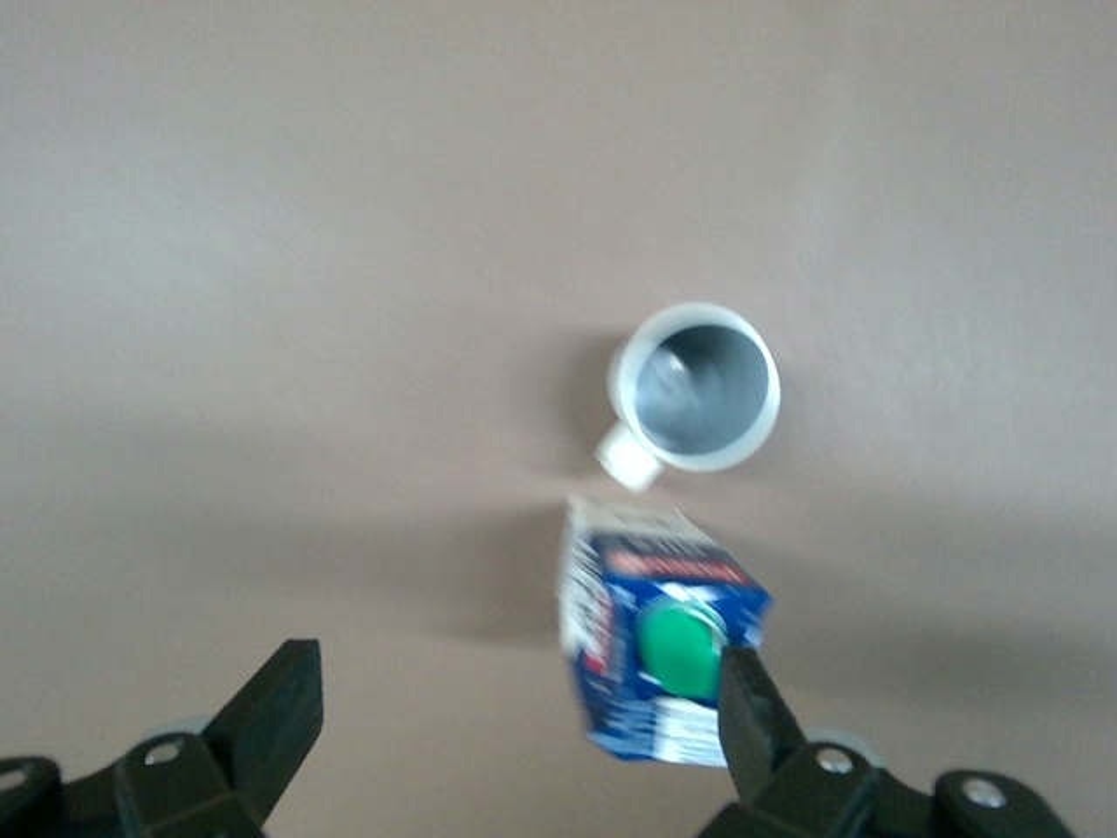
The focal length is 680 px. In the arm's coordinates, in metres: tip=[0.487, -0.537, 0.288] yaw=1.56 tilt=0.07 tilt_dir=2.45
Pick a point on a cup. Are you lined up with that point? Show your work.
Cup: at (692, 376)
Spot straight below the gripper: (531, 504)
Error right in the picture ≈ 0.110 m
Error up in the picture ≈ 0.084 m
Picture right, in the arm's axes = (cos(yaw), sin(yaw)) = (cos(1.56), sin(1.56)) = (0.011, 1.000)
Picture up, in the arm's axes = (-sin(yaw), cos(yaw)) = (-1.000, 0.011)
Move = error right * picture right + error up * picture up = 0.110 * (0.011, 1.000) + 0.084 * (-1.000, 0.011) = (-0.083, 0.111) m
Target = tip + move = (0.487, -0.537) + (-0.083, 0.111) = (0.404, -0.426) m
Distance to move = sqrt((-0.083)^2 + 0.111^2) = 0.139 m
Lined up (within 0.02 m)? 0.139 >= 0.02, so no
